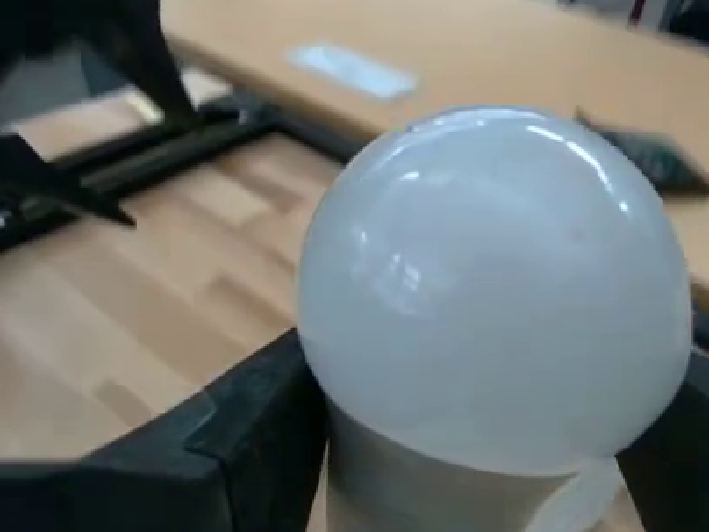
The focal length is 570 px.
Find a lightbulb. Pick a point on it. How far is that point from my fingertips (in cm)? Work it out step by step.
Where the fingertips would meet: at (472, 345), depth: about 10.9 cm
Lightbulb: at (492, 287), depth: about 6.7 cm
Forward = object depth - fingertip depth = 6.7 - 10.9 = -4.2 cm
Right of the fingertips: about -0.2 cm
Down from the fingertips: about -1.4 cm
Straight-line distance = sqrt(forward^2 + right^2 + down^2) = sqrt((-4.2)^2 + (-0.2)^2 + (-1.4)^2) = 4.4 cm
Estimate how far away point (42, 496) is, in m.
0.03
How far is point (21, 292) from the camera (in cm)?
40.2
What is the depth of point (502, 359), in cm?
6.7
